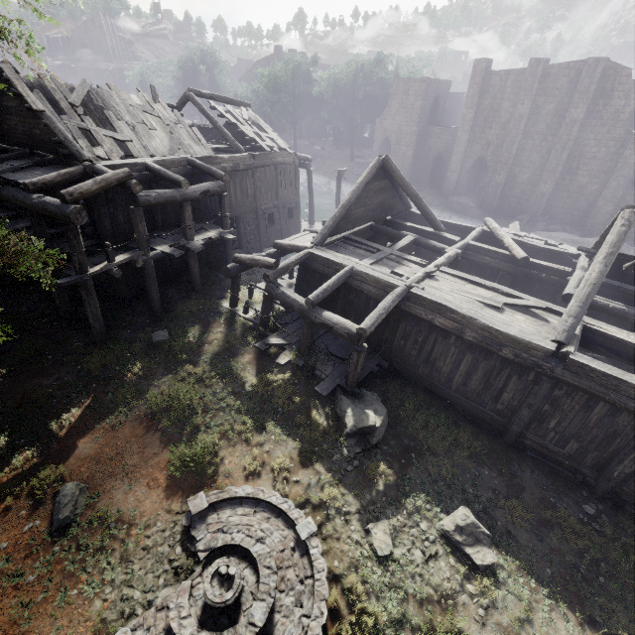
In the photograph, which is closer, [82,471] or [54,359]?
[82,471]

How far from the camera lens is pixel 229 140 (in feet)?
63.8

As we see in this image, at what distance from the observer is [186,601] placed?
6.11 metres

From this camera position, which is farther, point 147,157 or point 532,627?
point 147,157

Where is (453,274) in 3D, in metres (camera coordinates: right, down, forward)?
(5.18, -1.64, 12.06)

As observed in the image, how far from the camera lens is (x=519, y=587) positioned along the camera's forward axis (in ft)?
23.9

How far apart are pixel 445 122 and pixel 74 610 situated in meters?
58.5

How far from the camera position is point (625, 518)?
849cm

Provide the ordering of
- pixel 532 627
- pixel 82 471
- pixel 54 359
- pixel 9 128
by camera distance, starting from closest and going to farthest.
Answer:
pixel 532 627 < pixel 82 471 < pixel 54 359 < pixel 9 128

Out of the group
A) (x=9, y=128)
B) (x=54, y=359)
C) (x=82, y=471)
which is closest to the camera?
(x=82, y=471)

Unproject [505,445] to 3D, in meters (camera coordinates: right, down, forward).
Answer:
(6.03, 4.12, 10.19)

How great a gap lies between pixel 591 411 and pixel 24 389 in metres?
16.9

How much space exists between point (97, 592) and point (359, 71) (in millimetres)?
51271

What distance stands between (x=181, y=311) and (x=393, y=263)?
31.5ft

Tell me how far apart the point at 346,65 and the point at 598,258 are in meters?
43.1

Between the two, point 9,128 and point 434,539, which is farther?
point 9,128

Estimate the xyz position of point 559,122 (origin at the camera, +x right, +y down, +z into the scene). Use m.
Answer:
(21.33, -17.21, 28.03)

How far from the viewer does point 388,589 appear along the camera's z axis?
7.02 m

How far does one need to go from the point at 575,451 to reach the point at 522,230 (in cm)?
2824

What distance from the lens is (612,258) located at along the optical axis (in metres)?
9.45

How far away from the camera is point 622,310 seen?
35.3ft

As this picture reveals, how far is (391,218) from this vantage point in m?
17.2

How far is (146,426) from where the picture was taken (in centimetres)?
980
